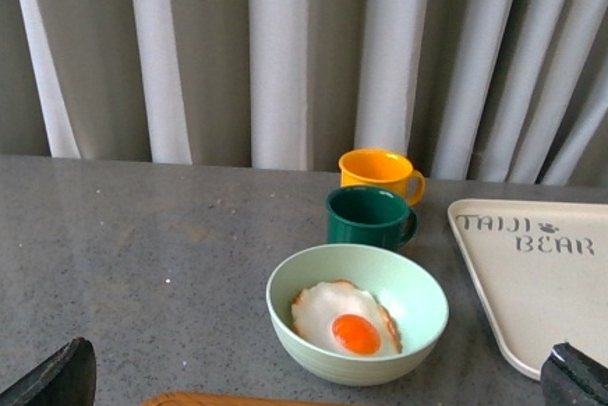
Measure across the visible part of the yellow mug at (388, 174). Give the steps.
Real size ≈ 9.7 cm
Edges: (339, 161), (425, 184)
Size in pixels = √((425 − 339)² + (184 − 161)²) = 89 px
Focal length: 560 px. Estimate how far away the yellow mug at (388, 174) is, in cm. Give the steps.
Distance = focal length × real size ÷ size in pixels = 560 × 9.7 ÷ 89 = 61.0 cm
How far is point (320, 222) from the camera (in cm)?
60.3
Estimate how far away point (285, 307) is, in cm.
43.2
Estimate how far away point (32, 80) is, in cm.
71.0
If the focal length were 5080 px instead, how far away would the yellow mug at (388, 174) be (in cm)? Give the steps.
Distance = focal length × real size ÷ size in pixels = 5080 × 9.7 ÷ 89 = 553.7 cm
